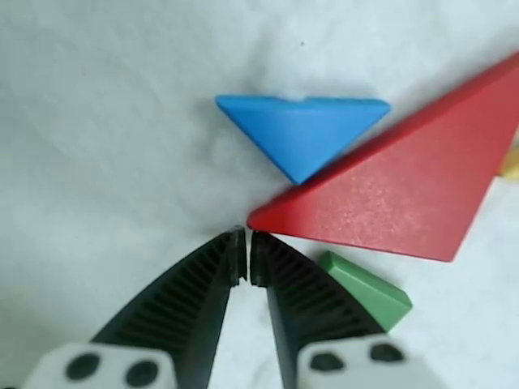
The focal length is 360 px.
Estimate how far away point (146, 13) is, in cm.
9.8
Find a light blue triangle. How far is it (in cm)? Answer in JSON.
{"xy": [302, 126], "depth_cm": 10.0}
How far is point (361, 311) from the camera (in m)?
0.091
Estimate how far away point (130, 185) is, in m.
0.116
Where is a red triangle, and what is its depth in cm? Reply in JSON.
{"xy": [405, 194], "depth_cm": 11.1}
